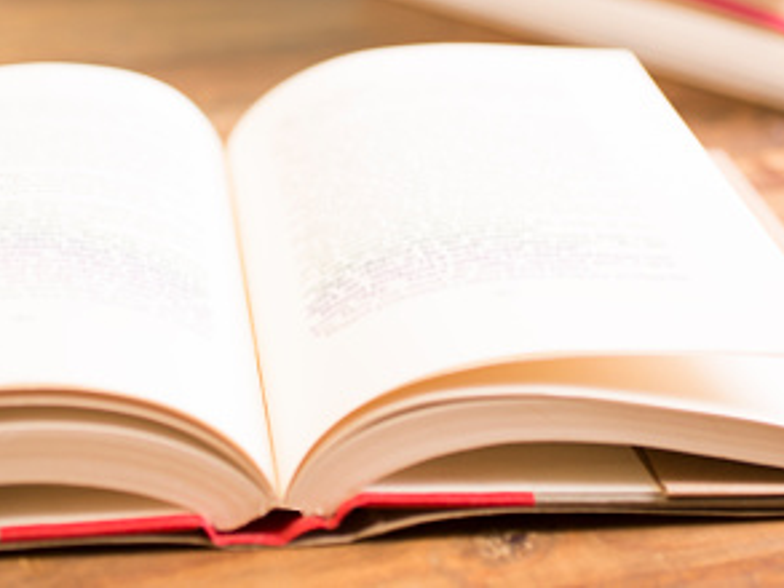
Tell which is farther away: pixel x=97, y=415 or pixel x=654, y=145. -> pixel x=654, y=145
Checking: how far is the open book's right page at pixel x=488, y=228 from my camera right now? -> 58.6 centimetres
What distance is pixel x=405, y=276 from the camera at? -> 57.3 centimetres
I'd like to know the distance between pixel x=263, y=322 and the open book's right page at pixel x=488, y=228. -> 6.2 centimetres
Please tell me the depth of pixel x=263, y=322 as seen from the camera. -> 58.8 centimetres
